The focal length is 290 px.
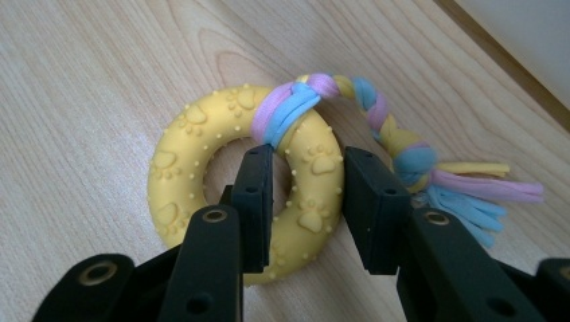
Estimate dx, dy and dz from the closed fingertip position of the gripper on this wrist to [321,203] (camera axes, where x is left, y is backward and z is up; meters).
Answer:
(-0.002, 0.026, -0.006)

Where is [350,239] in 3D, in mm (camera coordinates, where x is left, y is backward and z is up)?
(-24, -108, -29)

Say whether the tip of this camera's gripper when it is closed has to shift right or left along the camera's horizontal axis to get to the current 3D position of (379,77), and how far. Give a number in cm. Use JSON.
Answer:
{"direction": "right", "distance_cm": 3.1}

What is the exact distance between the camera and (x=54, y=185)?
0.387 ft

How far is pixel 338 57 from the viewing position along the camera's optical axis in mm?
124

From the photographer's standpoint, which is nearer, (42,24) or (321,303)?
(321,303)

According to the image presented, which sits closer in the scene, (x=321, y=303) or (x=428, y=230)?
(x=428, y=230)

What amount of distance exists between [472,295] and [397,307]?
0.207 feet

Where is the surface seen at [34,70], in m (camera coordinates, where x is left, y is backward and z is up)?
(0.112, -0.130, 0.041)

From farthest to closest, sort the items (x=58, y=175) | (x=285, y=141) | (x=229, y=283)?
(x=58, y=175)
(x=285, y=141)
(x=229, y=283)

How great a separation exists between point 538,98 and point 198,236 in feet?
0.451

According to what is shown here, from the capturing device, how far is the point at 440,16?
0.414ft

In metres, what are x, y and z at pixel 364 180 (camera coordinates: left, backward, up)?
(-0.021, -0.077, -0.005)

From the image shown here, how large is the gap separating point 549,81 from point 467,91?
0.025 m

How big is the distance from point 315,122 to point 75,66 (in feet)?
0.375

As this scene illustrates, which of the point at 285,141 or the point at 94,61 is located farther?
the point at 94,61

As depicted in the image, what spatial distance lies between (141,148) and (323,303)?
0.093m

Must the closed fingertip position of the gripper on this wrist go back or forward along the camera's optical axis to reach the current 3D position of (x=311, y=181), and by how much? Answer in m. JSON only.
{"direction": "back", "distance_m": 0.025}

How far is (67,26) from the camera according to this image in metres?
0.134

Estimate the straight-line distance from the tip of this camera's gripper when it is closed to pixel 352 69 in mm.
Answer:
51

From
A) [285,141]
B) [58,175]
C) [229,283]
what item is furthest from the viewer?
[58,175]

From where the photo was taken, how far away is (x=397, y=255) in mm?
75

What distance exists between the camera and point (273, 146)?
9.2cm

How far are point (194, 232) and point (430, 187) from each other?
0.073 meters

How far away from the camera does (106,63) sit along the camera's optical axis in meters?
0.129

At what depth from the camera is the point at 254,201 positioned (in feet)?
0.231

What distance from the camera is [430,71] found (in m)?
0.121
